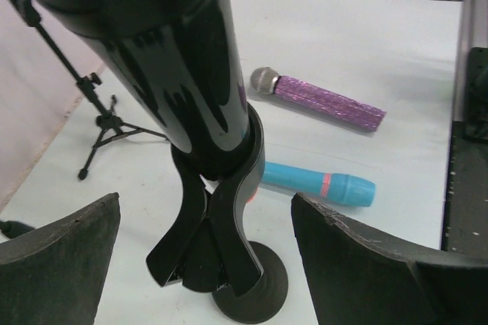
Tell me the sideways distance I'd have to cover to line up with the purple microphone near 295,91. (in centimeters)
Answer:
right by 15.7
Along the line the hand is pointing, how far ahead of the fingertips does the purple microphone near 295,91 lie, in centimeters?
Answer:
35.0
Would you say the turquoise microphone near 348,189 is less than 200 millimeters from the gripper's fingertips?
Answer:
No.
